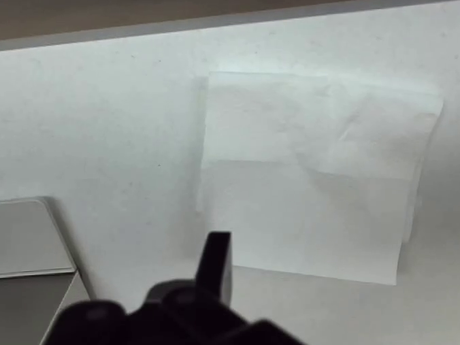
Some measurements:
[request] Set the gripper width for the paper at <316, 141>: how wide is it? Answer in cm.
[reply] Around 21.9 cm.
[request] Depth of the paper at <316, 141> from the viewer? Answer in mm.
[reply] Around 486 mm.
